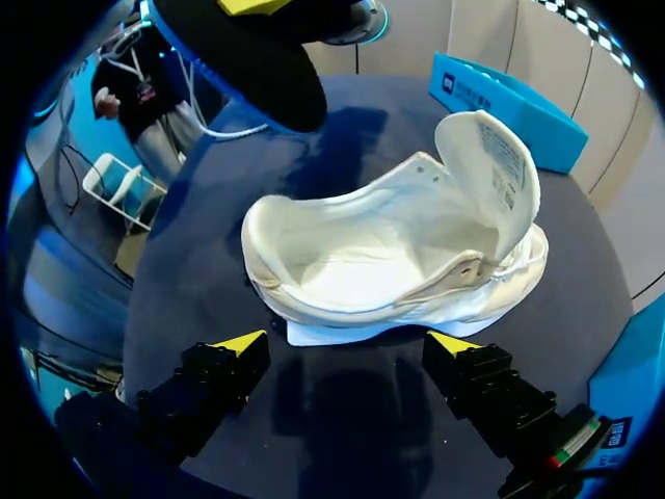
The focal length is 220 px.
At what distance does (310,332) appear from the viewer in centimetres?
17.2

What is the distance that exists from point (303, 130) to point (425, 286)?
3.69 inches

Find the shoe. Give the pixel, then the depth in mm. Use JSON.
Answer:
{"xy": [395, 260], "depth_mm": 191}

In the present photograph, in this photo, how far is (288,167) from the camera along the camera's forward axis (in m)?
0.303

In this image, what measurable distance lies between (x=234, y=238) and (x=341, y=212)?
0.163 meters

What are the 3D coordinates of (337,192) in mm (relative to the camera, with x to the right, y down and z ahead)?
(-13, -80, 271)

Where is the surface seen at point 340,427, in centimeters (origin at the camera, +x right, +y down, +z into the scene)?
(-0.6, 14.6, 14.4)

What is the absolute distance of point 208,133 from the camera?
404 mm

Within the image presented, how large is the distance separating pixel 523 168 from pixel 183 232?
0.365 meters

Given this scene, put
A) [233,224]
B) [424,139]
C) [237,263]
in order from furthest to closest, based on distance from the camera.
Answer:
[424,139] > [233,224] > [237,263]

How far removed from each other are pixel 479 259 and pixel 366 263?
0.359ft

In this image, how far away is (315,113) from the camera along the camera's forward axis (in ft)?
0.302

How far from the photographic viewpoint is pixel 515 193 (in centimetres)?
8.1

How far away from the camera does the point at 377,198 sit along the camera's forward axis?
146 mm

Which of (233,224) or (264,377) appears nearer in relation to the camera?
(264,377)

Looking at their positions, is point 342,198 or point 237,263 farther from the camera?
point 237,263

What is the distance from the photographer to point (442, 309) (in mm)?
129

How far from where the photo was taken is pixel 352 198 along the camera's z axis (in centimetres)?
14.6
